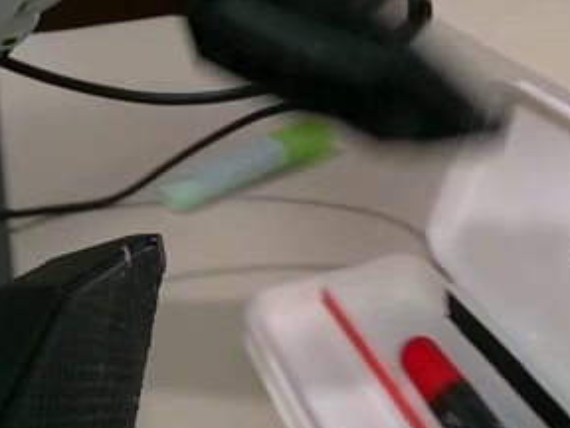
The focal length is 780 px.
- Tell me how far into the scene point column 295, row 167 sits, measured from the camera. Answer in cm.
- 46.9 cm
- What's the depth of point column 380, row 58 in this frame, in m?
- 0.136 m
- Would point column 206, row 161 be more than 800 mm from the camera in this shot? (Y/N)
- N
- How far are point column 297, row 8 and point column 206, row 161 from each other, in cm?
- 33.3 cm
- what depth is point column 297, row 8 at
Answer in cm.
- 15.1 cm
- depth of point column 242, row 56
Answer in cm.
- 15.6 cm
